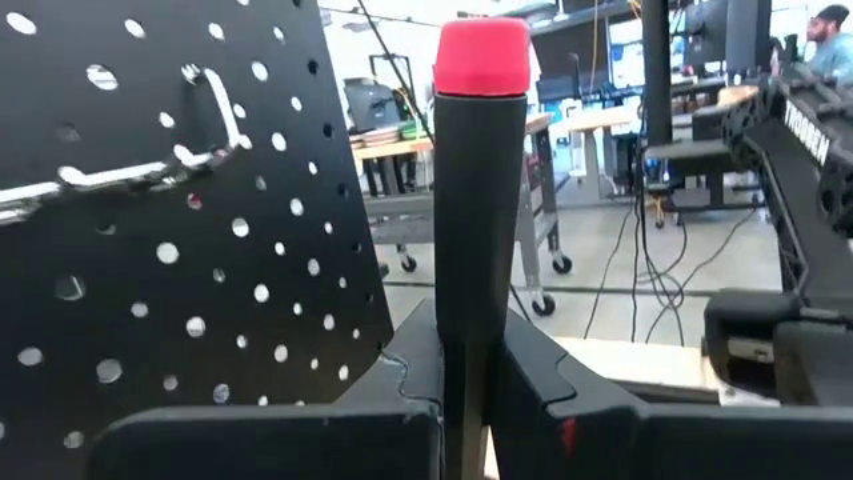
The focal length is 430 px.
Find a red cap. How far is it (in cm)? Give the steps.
Location: (484, 44)
Edge pixels: (437, 57), (528, 57)
Span in the image = 528 - 437 = 91 px
Physical span ≈ 1.3 cm
Depth = focal length · physical span / span in the image = 430 · 1.3 / 91 = 6.1 cm
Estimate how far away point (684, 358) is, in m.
0.556
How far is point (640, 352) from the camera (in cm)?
58.2
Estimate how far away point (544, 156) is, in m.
2.595
